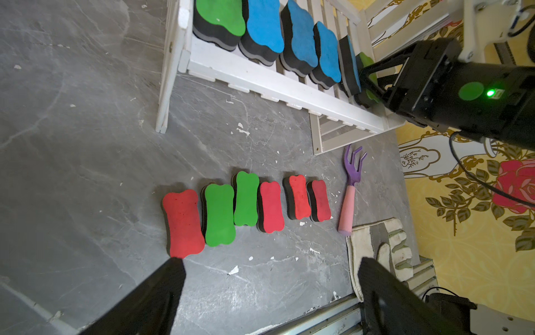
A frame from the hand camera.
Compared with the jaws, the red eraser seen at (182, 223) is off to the left.
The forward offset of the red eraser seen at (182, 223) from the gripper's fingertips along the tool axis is 100 mm.
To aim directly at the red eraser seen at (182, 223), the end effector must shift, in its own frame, down.
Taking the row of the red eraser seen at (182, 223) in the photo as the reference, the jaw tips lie below it.
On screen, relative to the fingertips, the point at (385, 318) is lower.
